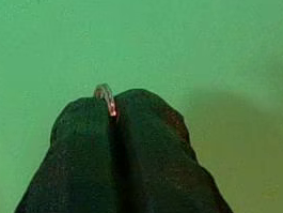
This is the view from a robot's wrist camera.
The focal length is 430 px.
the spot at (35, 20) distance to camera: 7.0 inches
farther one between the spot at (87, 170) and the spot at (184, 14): the spot at (184, 14)
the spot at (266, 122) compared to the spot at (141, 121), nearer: the spot at (141, 121)
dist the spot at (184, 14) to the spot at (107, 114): 2.4 inches
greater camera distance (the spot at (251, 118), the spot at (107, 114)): the spot at (251, 118)
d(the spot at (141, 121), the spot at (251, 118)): 2.7 inches
